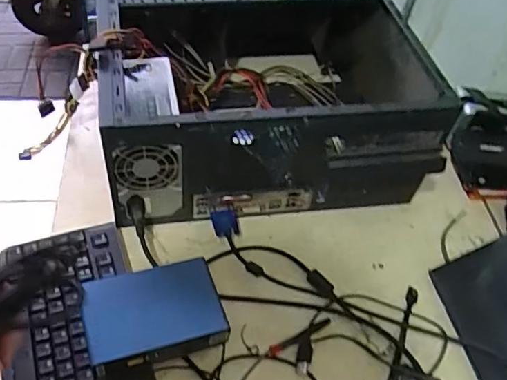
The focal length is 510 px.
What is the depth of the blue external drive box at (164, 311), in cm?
54.7
